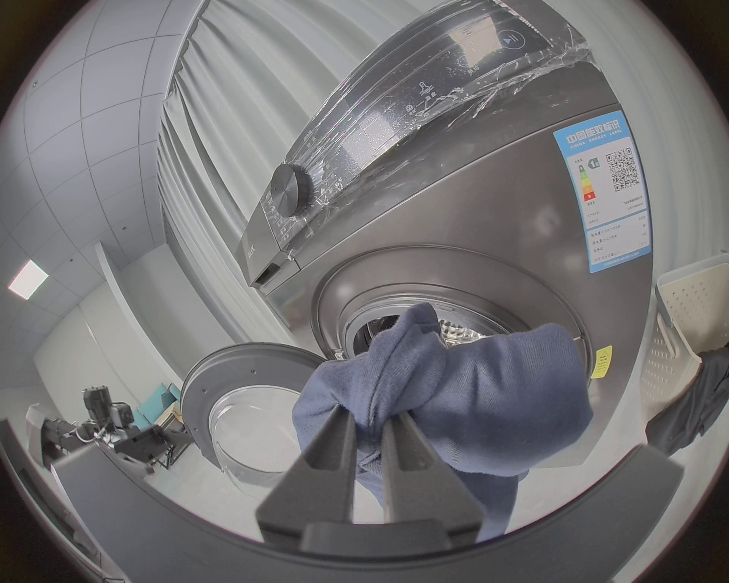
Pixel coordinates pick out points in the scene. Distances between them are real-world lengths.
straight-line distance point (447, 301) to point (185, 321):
379 cm.
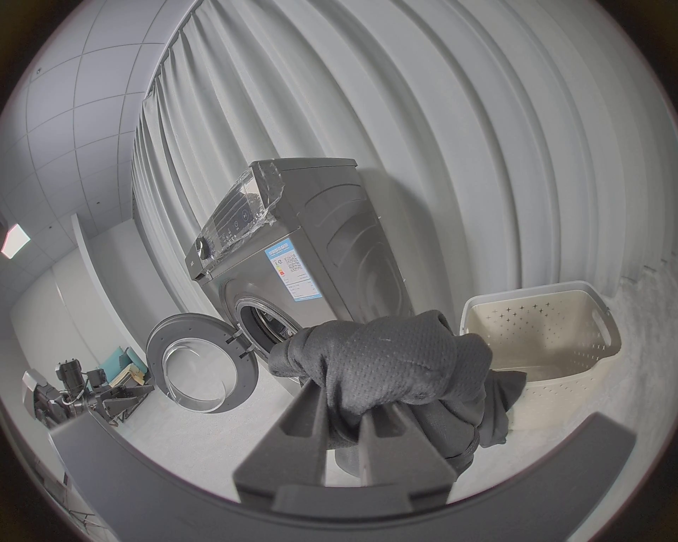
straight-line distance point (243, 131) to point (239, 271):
81 cm.
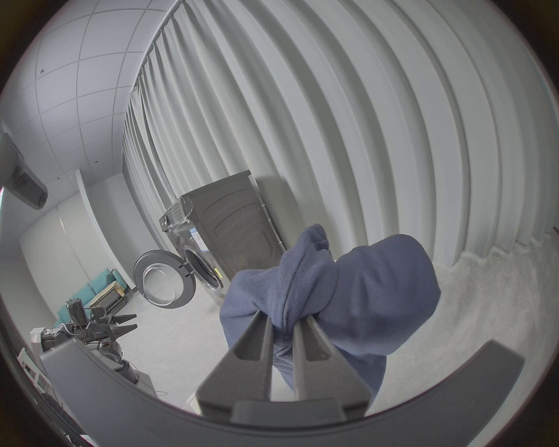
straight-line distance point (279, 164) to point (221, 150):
48 cm.
